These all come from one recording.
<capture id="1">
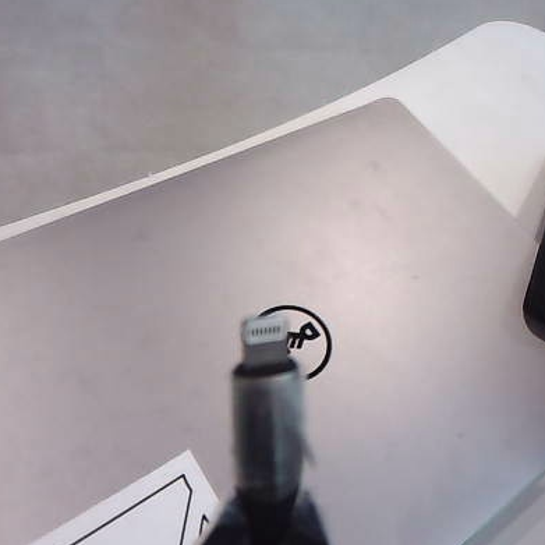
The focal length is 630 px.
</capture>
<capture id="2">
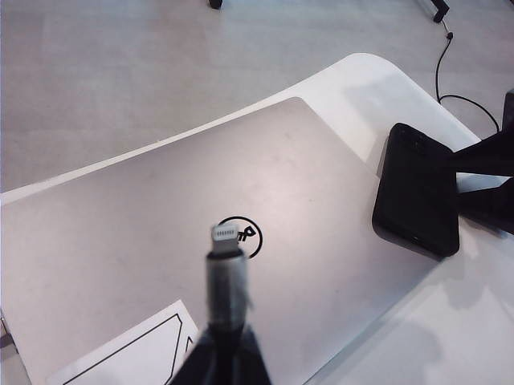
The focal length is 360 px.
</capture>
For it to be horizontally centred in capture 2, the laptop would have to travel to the right.
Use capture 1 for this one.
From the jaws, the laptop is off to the left as seen in the photo.
